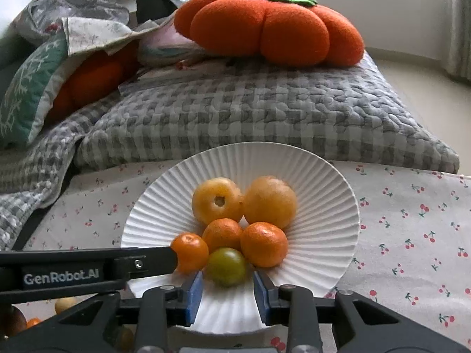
What does the green fruit @ (228,266) measure across? Roughly is fine. 0.03 m
When you look at this photo, can you tell me which of the two, the grey checked quilt @ (247,117) or the green fruit @ (228,266), is positioned farther away from the camera that took it? the grey checked quilt
which of the white ribbed plate @ (328,201) and the orange pumpkin cushion @ (271,25) does the camera see from farther away the orange pumpkin cushion
